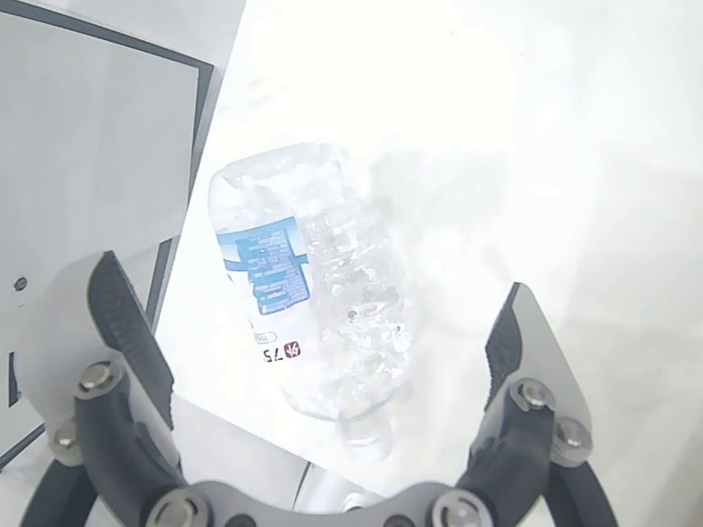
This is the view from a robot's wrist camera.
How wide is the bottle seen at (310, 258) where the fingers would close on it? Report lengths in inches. Roughly 3.5 inches.
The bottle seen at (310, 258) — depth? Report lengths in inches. Somewhere near 7.3 inches.
